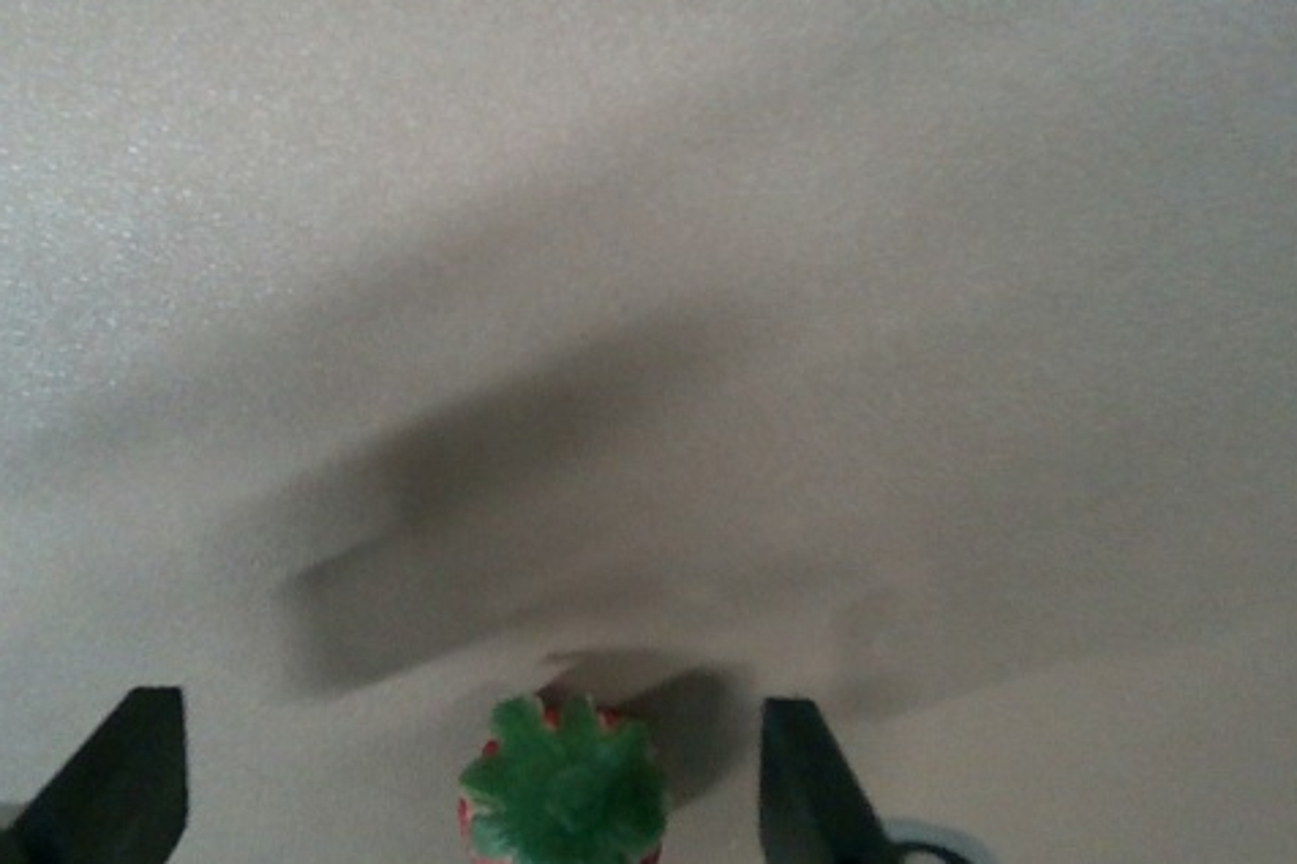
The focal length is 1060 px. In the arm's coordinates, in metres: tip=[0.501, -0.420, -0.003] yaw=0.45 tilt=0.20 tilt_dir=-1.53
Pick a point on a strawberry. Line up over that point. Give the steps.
Strawberry: pixel (565, 802)
Spot straight below the gripper: (473, 762)
Offset right in the image ≈ 0.016 m
Offset up in the image ≈ 0.008 m (measured parallel to the ground, though from here the point appears below the landing spot)
Image right, in the arm's axes = (cos(yaw), sin(yaw)) = (cos(0.45), sin(0.45)) = (0.900, 0.435)
Image up, in the arm's axes = (-sin(yaw), cos(yaw)) = (-0.435, 0.900)
Move = offset right · image right + offset up · image up = 0.016 · (0.900, 0.435) + 0.008 · (-0.435, 0.900) = (0.011, 0.014) m
Goal = tip + move = (0.501, -0.420) + (0.011, 0.014) = (0.512, -0.406) m
Length of the move = √(0.011² + 0.014²) = 0.018 m
Lined up already (within 0.02 m)? 0.018 < 0.02, so yes
